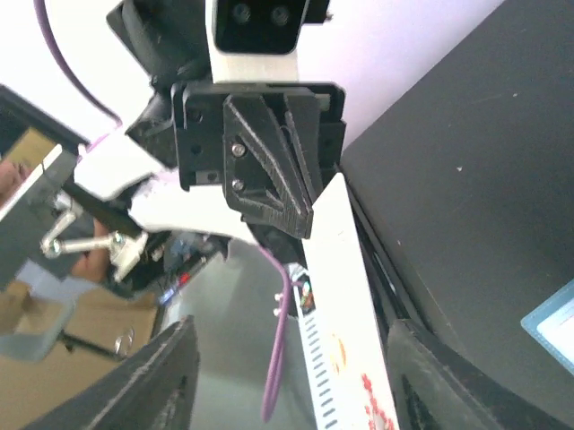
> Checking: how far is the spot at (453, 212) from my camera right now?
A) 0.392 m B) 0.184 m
A
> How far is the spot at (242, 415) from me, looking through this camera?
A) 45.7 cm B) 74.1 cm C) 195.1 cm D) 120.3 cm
A
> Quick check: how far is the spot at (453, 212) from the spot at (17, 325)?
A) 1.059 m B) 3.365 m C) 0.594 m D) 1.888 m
B
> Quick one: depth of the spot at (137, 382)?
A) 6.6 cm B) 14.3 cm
A
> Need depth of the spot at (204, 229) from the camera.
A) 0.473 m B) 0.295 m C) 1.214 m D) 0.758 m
A
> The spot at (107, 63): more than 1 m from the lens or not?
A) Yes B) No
B
